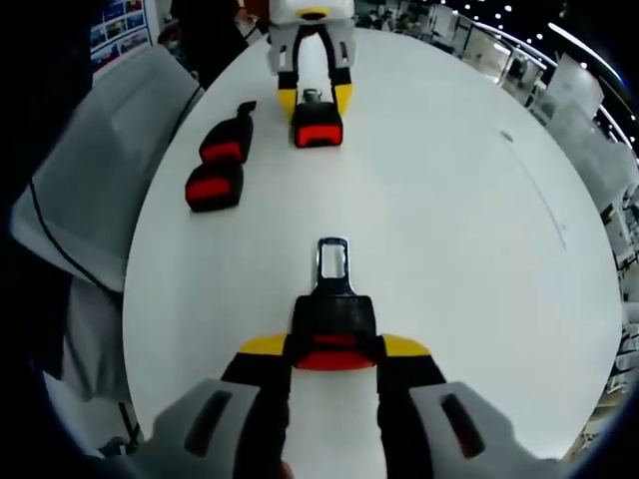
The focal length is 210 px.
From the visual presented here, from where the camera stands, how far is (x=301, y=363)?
10.5cm

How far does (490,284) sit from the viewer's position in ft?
0.476

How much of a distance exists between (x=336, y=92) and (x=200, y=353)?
28.0 centimetres

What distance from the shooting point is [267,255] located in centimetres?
15.6

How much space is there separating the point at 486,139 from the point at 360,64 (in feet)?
1.105

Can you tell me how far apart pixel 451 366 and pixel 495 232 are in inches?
5.62

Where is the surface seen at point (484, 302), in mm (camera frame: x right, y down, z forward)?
(136, 50, 139)

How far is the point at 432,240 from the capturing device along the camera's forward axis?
0.534 feet

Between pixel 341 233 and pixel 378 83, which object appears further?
pixel 378 83

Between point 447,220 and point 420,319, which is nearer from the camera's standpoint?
point 420,319

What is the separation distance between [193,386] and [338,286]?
0.139 meters

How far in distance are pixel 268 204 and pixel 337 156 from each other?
0.088 meters

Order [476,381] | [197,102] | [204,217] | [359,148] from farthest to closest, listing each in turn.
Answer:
1. [197,102]
2. [359,148]
3. [204,217]
4. [476,381]

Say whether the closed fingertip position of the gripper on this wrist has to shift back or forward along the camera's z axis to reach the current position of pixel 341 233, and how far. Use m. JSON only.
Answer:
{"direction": "forward", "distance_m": 0.040}

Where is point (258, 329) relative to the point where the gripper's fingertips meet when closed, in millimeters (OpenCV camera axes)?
(-51, -3, 8)

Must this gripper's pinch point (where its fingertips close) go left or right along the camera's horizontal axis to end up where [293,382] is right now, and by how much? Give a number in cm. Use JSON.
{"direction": "left", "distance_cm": 2.6}

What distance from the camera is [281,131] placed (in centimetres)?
22.4

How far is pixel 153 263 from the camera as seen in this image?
5.93 inches

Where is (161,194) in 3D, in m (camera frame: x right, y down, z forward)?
(-0.191, -0.059, 0.186)

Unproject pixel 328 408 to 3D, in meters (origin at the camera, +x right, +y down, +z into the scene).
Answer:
(0.002, 0.109, 0.110)

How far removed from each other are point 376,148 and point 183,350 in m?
0.267

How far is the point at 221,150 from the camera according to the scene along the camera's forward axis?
174mm

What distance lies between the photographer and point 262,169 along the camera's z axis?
0.195m

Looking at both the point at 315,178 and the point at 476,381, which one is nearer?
the point at 476,381

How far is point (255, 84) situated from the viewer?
0.999 feet

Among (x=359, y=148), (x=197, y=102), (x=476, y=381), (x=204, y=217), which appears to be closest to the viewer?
(x=476, y=381)

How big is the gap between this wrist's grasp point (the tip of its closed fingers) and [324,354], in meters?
0.021
